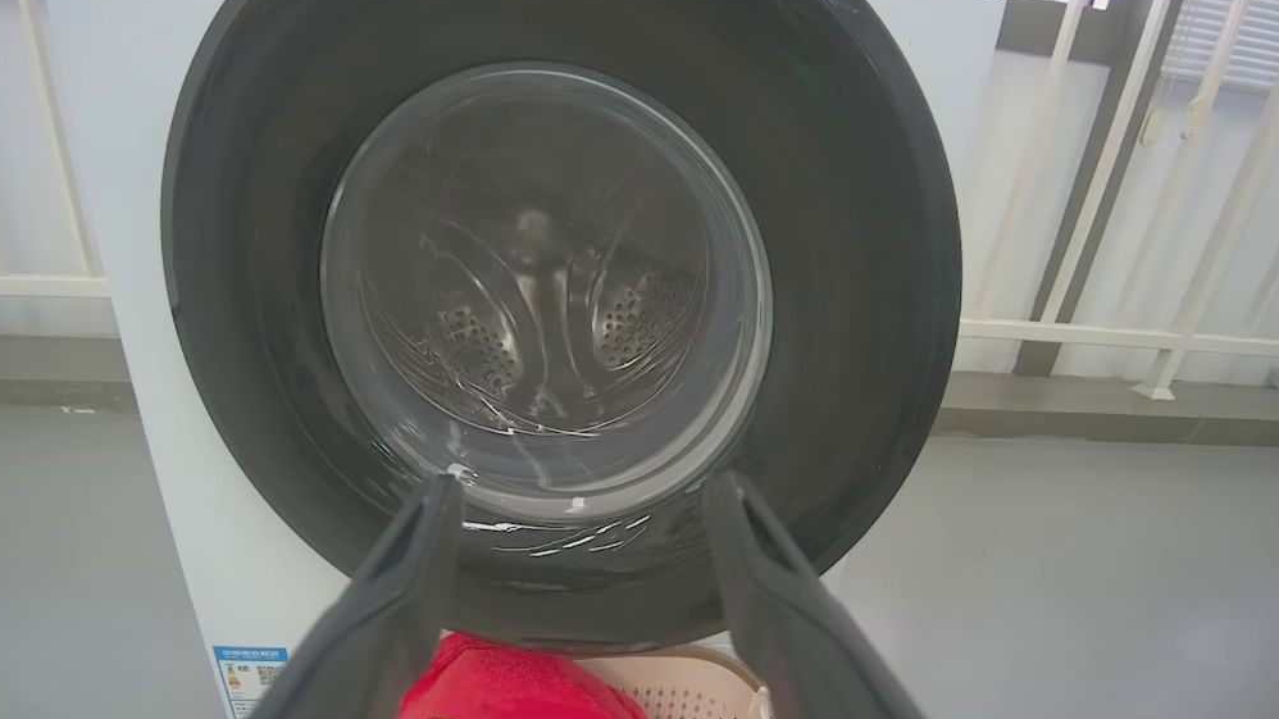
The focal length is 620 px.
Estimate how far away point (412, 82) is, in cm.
37.8
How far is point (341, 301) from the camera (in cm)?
46.3
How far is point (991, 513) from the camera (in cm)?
115.2
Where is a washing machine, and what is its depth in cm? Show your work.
Location: (517, 187)
Endpoints: (121, 333), (954, 333)
Span in the image = 954 - 121 = 833 px
Real span: about 55.2 cm
Depth = focal length * real span / span in the image = 620 * 55.2 / 833 = 41.1 cm
